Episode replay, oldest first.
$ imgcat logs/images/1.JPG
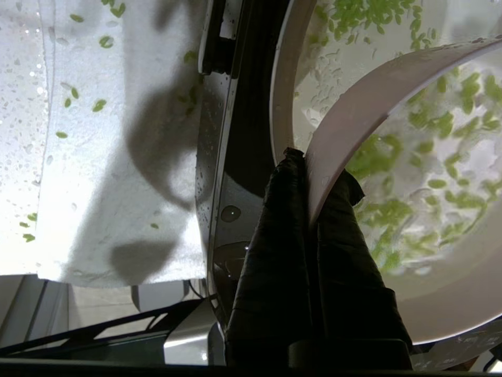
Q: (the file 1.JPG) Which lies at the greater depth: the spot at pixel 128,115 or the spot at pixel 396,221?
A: the spot at pixel 128,115
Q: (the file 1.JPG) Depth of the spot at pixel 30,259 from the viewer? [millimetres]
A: 354 millimetres
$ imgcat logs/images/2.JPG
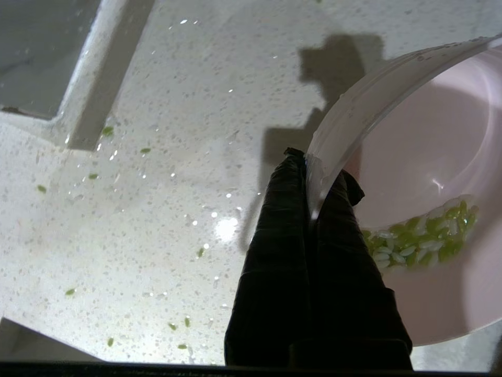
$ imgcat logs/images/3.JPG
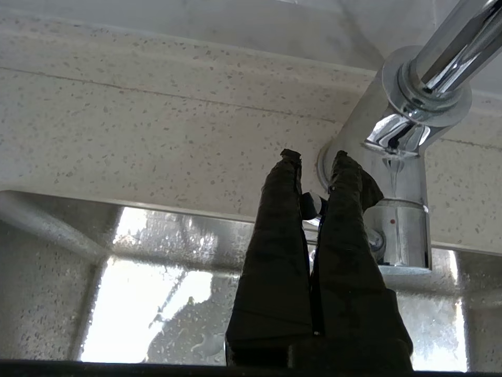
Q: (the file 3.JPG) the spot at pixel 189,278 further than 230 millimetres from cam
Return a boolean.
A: true
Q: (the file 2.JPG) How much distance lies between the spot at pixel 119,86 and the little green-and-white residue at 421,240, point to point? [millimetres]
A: 272 millimetres
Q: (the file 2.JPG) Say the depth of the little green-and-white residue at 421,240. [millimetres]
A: 165 millimetres
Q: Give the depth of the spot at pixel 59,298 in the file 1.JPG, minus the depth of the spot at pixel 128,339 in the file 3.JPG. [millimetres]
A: 988 millimetres
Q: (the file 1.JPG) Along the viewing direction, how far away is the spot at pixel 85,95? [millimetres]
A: 300 millimetres
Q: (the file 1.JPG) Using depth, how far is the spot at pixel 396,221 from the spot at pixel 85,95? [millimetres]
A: 270 millimetres
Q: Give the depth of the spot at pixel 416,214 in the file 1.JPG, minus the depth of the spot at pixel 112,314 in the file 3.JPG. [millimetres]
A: -246 millimetres
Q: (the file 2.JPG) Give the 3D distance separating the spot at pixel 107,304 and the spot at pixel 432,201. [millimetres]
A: 293 millimetres
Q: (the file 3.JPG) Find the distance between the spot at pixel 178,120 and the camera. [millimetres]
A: 277 millimetres
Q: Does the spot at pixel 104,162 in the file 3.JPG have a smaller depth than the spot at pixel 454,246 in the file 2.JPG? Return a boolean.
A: false
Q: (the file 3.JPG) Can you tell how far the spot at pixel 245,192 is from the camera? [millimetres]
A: 264 millimetres
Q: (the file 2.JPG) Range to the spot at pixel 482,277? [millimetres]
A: 155 millimetres
